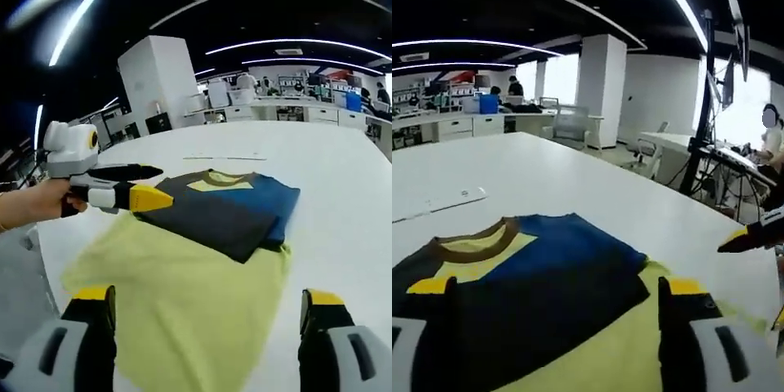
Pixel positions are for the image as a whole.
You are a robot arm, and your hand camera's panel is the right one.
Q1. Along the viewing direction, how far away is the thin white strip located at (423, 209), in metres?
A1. about 0.275 m

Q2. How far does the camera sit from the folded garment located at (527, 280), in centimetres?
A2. about 20.6 cm

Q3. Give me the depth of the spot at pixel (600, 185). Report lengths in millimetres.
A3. about 500 mm

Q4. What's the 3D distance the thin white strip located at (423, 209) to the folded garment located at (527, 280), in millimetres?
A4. about 251 mm

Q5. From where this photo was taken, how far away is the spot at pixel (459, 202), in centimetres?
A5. about 32.1 cm

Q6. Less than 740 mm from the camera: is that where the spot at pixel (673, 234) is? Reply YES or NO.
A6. YES

